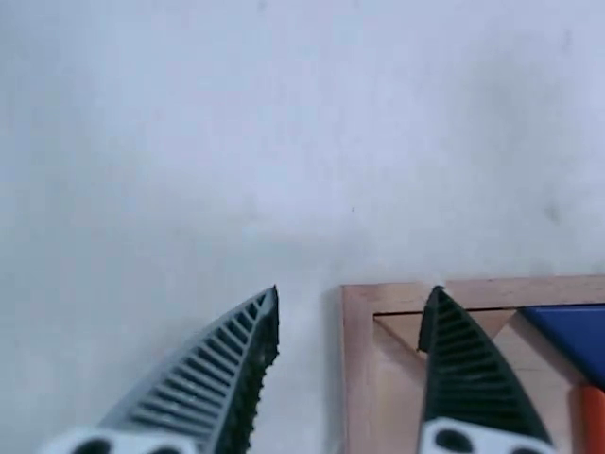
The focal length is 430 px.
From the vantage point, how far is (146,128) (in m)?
0.156

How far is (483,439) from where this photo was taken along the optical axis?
0.075 m

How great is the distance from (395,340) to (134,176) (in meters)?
0.109

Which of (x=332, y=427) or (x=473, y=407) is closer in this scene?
(x=473, y=407)

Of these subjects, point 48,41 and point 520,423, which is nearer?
point 520,423

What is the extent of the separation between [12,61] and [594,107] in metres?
0.221

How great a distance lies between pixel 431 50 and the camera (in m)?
0.166

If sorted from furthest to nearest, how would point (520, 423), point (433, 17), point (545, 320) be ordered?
point (433, 17), point (545, 320), point (520, 423)

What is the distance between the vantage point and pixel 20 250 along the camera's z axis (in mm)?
149

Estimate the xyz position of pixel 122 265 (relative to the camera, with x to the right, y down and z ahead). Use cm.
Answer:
(-6.3, 1.3, 15.0)

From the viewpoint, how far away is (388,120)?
6.35 inches

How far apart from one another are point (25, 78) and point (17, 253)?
6.4 centimetres

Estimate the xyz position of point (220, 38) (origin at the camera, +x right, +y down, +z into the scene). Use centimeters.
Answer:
(-3.1, -7.1, 16.2)

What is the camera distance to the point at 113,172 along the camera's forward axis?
0.503ft

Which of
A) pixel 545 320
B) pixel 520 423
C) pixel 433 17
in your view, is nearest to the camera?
pixel 520 423

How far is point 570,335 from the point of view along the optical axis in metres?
0.145

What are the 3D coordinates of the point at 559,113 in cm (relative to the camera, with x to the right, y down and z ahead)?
(9.9, -4.4, 16.5)

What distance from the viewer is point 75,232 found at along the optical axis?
0.150 meters

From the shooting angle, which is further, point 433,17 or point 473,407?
point 433,17

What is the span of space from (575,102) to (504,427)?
140mm

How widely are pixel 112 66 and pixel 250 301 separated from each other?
0.106m

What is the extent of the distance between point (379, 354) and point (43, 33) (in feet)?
0.554

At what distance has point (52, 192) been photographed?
0.152 metres
